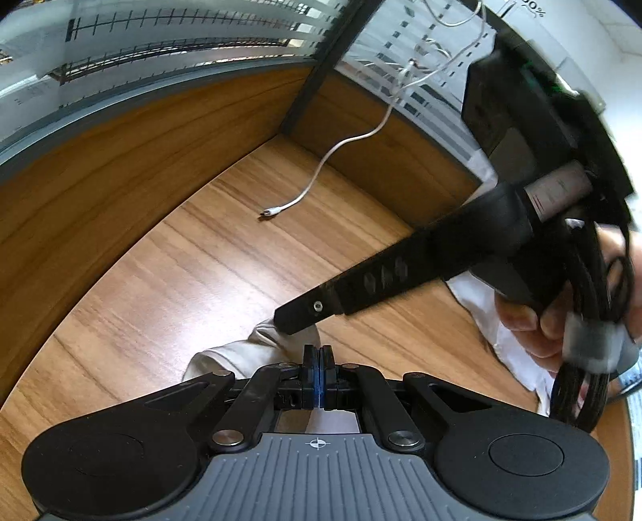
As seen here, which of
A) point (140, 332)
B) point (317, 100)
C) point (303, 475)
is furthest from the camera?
point (317, 100)

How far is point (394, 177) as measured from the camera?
0.420 meters

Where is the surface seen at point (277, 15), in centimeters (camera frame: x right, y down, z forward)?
(-3.7, -21.9, 18.4)

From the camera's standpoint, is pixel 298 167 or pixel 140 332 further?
pixel 298 167

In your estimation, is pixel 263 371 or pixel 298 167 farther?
pixel 298 167

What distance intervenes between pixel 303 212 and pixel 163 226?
0.528 feet

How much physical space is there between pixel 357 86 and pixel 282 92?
11.1 cm

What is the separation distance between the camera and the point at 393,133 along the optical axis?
14.94 inches

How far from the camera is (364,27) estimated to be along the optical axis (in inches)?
11.80

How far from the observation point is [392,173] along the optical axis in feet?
1.365

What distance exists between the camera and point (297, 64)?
279mm

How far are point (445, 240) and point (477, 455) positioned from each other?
75 millimetres

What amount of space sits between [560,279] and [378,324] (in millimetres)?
221

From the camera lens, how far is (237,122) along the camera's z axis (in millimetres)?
262

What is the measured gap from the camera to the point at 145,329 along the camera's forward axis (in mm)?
187

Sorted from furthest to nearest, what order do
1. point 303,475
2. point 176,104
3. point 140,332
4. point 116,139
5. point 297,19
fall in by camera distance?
point 297,19 → point 140,332 → point 176,104 → point 116,139 → point 303,475

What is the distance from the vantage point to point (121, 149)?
0.438 feet

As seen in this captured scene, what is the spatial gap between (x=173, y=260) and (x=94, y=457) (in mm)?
205

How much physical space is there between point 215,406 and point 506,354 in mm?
456

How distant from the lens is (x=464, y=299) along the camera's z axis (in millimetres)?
418

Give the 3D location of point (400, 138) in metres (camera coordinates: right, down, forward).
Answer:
(0.109, -0.190, 0.381)

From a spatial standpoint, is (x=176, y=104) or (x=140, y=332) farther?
(x=140, y=332)

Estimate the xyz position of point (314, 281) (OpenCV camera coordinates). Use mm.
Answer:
(-6, 6, 297)
